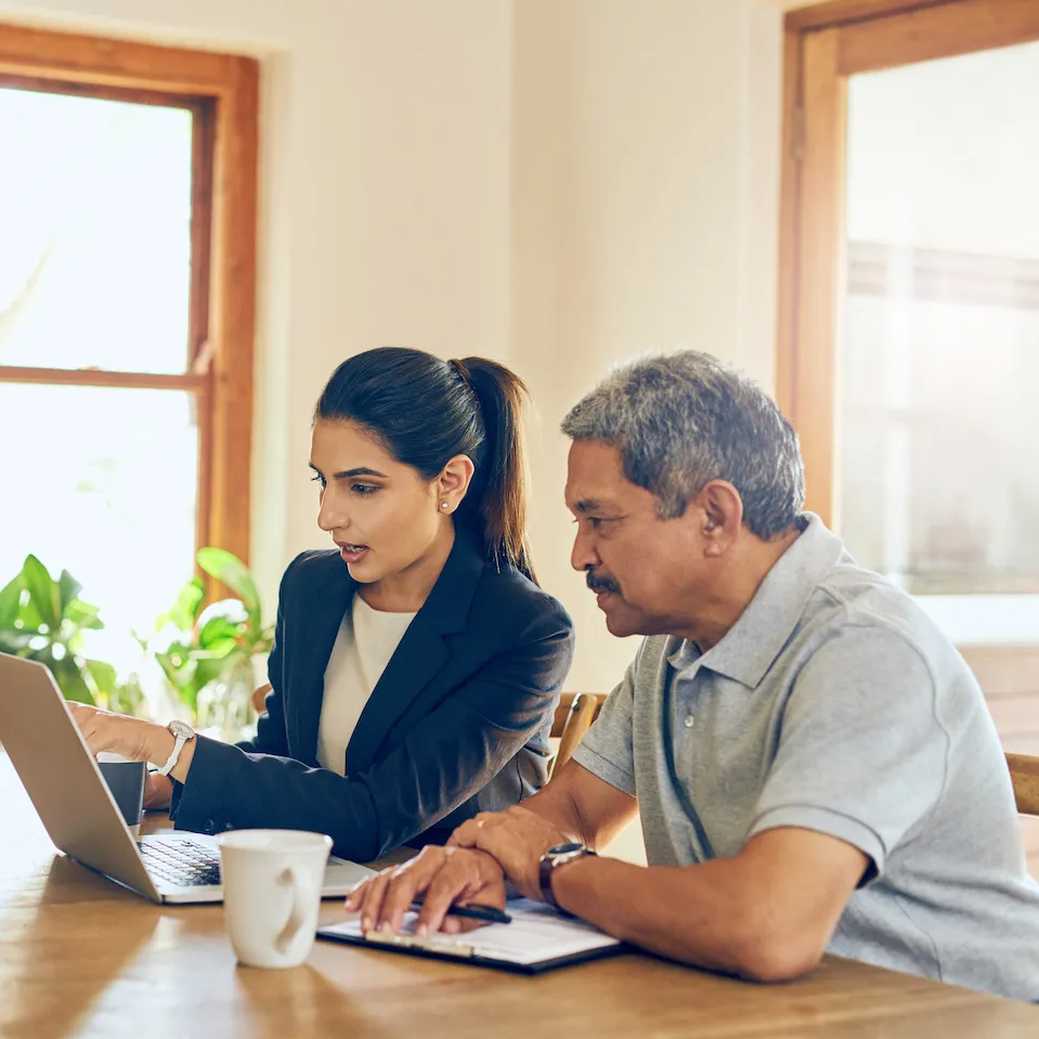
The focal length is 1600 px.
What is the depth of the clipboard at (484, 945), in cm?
119.8
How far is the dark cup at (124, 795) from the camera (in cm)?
160.1
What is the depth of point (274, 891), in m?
1.12
